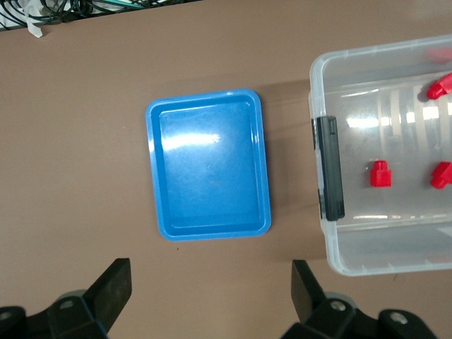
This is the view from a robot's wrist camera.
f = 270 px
Prompt: Before I do anything, I need to know how wide the blue tray is. Give it in cm. Tell me briefly.
Response: 26.4 cm

Prompt: If you measured straight from the blue tray at (206, 137) to the tiny red plastic block at (380, 173) with a ruler, what would you get? Give it in cm. Answer in a sentence.
Response: I'd say 38.9 cm.

Prompt: How long is the tiny red plastic block at (380, 173) at its longest point? Give it in cm. Tell me briefly.
Response: Around 5.8 cm, longest side.

